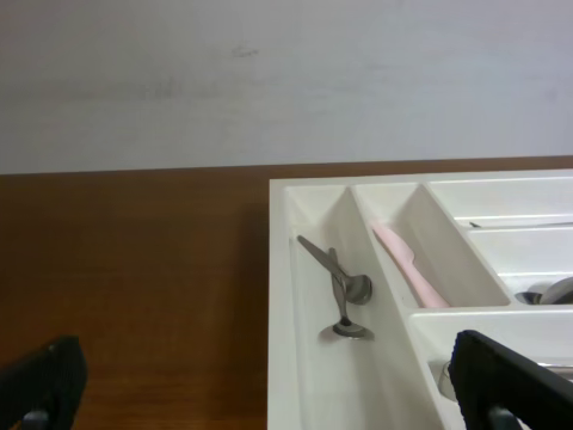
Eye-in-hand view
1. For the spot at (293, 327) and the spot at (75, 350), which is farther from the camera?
The spot at (293, 327)
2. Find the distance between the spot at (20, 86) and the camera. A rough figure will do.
22 in
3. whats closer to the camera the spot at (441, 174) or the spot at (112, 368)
The spot at (112, 368)
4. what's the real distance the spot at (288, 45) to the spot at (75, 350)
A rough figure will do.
21 in
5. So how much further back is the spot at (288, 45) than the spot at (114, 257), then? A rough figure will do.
5 in
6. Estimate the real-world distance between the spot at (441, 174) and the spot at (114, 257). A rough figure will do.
15 in
